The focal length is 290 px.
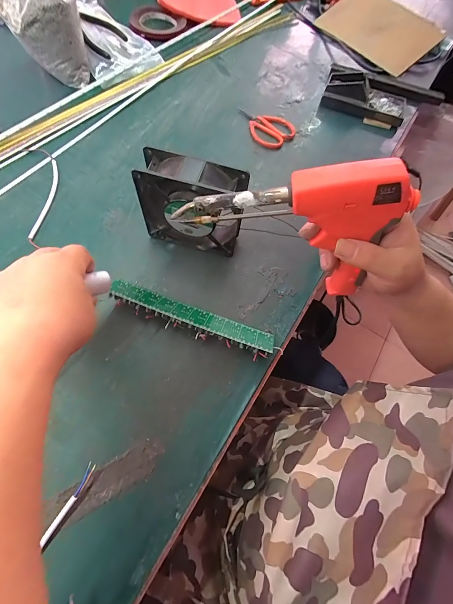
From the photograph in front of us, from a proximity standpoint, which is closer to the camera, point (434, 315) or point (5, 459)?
point (5, 459)

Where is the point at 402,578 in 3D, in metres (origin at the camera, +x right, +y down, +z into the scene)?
(0.097, 0.152, 0.159)

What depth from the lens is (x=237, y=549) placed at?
311mm

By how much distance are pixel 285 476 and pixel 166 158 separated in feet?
1.21

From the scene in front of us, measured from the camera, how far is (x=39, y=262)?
8.51 inches

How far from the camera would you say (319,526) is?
24.0cm

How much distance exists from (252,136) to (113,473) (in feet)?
1.72

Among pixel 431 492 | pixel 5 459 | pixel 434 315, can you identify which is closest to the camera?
pixel 5 459

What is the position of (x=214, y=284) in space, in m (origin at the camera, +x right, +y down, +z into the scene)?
(-0.016, -0.023, 0.382)

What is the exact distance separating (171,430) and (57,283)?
0.19 m

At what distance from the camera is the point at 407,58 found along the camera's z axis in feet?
2.41

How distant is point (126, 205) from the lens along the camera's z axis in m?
0.42

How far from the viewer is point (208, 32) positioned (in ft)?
2.08

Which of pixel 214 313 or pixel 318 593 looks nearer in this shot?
pixel 318 593

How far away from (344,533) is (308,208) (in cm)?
25.2

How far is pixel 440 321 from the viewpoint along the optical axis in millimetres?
323

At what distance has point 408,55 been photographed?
28.66 inches

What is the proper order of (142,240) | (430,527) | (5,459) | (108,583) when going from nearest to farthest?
1. (5,459)
2. (430,527)
3. (108,583)
4. (142,240)

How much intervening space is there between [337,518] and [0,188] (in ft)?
1.87

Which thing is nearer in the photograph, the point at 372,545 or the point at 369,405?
the point at 372,545

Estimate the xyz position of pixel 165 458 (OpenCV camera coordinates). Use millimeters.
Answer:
(-62, 158, 292)

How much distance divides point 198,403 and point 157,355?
7.2 centimetres

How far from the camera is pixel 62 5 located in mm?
454
